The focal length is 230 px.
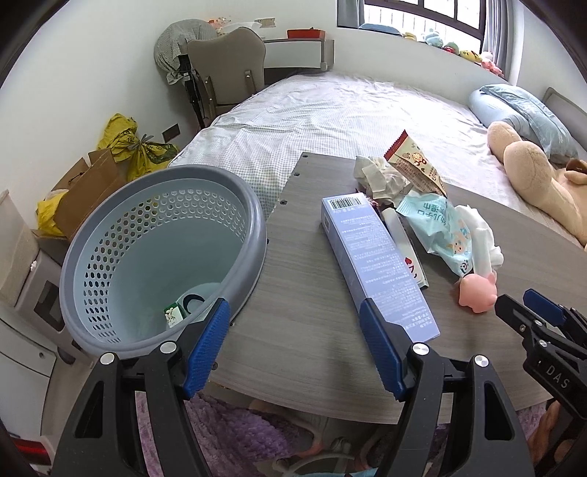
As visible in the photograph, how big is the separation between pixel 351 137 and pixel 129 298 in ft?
2.010

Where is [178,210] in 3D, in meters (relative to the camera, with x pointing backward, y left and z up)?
(-0.316, 0.182, 0.062)

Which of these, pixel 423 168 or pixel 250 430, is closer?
pixel 423 168

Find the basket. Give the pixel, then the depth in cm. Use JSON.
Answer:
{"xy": [161, 252], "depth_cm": 34.1}

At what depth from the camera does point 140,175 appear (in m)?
1.012

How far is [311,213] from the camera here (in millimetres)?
238

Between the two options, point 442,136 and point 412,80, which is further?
point 412,80

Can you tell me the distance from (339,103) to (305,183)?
681mm

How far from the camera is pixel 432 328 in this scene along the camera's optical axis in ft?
0.419

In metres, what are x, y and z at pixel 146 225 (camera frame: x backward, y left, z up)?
(-0.302, 0.236, 0.039)

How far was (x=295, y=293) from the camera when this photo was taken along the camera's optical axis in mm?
184

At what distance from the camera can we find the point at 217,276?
1.351 feet

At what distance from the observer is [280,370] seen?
147 millimetres

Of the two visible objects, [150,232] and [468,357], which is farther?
[150,232]

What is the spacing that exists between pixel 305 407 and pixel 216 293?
104mm

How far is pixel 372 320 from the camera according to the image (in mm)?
96

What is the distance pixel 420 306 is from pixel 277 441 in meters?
0.455

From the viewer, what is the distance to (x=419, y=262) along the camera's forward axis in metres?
0.194

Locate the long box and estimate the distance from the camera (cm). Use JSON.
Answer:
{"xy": [378, 264], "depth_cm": 16.1}
